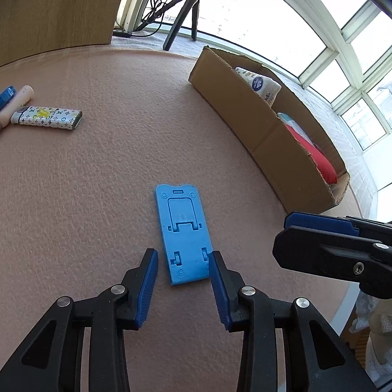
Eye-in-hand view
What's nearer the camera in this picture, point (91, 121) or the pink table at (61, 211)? the pink table at (61, 211)
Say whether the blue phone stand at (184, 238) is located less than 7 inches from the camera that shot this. yes
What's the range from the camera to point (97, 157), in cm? 13.8 centimeters
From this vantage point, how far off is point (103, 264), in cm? 10.7 centimeters
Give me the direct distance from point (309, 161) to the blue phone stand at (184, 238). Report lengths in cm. 14.1 centimeters
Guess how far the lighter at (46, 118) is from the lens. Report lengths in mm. 120 millimeters
